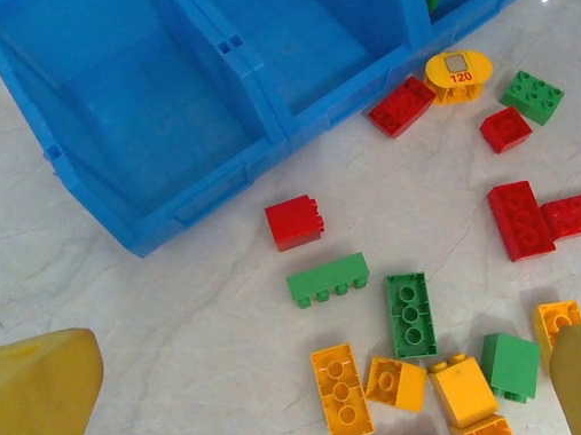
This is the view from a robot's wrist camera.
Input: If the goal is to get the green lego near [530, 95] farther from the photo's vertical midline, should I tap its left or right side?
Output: left
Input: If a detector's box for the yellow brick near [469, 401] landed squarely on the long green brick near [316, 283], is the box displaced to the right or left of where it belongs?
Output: left
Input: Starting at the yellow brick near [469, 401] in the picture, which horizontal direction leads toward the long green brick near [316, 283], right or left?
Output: left
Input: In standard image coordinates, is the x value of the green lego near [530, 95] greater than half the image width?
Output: yes
